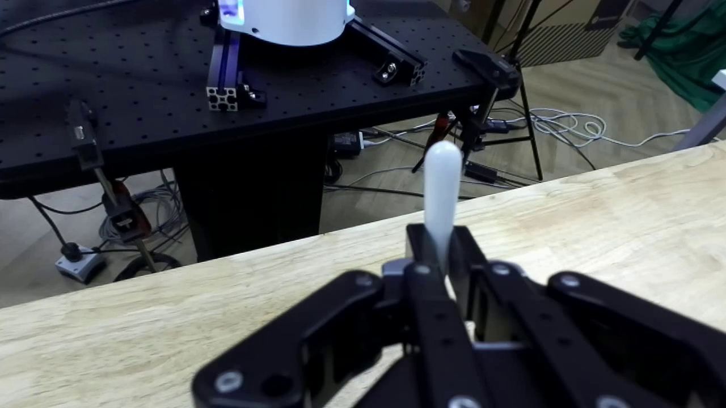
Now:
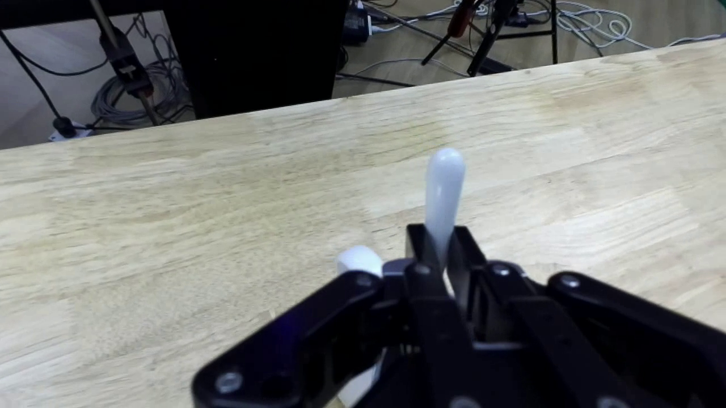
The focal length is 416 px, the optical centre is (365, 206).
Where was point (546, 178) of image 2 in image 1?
hidden
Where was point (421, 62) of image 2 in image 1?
[411, 170]
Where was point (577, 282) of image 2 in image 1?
on the gripper
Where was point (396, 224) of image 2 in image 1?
hidden
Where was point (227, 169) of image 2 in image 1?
[208, 313]
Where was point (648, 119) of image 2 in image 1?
[611, 235]
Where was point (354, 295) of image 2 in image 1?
on the gripper
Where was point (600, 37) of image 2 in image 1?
[578, 137]
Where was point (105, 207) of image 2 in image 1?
[89, 361]
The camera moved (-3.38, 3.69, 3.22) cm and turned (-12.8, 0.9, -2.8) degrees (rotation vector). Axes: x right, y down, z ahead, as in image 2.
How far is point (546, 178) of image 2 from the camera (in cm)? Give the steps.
Match in image 1: hidden, so can't triangulate
Depth ≈ 42.7 cm
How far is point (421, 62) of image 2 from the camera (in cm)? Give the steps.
Match in image 1: (411, 170)
Lens distortion: small
Corrected for the turn = (411, 170) rotated by (12.8, -0.9, 2.8) degrees = (410, 75)
Parallax in y = 75 - 62 = 13 px
Pixels from centre = 75 - 206 = -131 px
Depth = (focal length * move down - pixels from centre * move ahead) / parallax = (416 * 3.69 - (-131) * 3.22) / 13 = (1535.04 - (-421.82)) / 13 = 1956.86 / 13 = 150.5 cm
